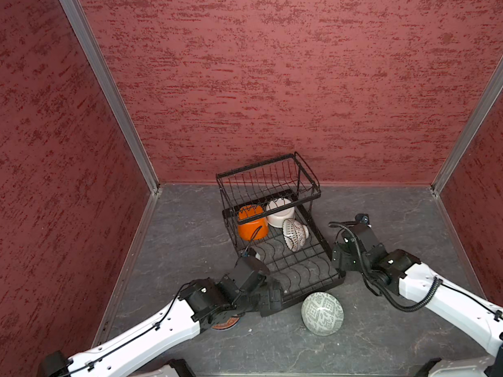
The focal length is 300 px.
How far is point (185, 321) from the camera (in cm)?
48.6
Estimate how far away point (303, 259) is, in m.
0.998
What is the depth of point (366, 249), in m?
0.631
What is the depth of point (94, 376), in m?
0.410
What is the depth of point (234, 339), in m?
0.848
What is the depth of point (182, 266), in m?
0.995
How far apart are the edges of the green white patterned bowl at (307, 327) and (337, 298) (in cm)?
11.8
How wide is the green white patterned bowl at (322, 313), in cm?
12.2
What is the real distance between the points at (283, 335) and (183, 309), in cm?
43.3
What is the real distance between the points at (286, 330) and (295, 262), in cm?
21.8
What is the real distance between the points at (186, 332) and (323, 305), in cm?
47.4
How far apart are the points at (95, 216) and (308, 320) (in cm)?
70.1
